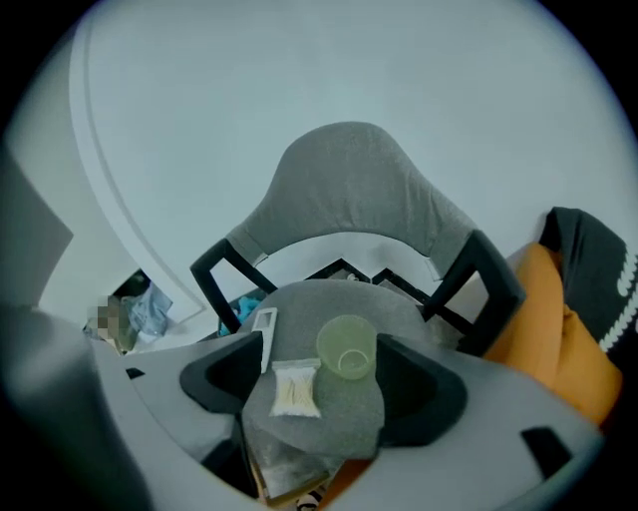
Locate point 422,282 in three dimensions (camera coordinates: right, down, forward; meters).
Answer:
(0.526, 0.126, 0.678)

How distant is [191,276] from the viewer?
23.33 inches

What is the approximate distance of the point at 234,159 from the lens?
496 mm

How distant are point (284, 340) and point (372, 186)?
391 millimetres

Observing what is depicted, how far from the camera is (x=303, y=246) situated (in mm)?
834

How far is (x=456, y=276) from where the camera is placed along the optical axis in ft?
0.638

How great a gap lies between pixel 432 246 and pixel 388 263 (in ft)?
1.872

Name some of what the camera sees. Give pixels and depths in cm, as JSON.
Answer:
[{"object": "bag", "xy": [297, 386], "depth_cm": 19.3}, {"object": "cup", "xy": [346, 347], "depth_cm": 25.3}]

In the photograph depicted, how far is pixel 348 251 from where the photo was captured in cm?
91.4

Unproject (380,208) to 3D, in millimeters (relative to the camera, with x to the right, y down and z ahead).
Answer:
(142, -115, 325)

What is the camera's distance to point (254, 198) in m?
0.606

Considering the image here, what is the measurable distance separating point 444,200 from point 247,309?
74.2 centimetres

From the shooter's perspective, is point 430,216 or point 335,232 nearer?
point 430,216

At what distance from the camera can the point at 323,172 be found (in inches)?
13.62

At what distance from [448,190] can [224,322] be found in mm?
808

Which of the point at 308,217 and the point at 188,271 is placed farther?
the point at 188,271

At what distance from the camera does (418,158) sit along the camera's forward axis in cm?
42.7

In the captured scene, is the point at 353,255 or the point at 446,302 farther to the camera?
the point at 353,255
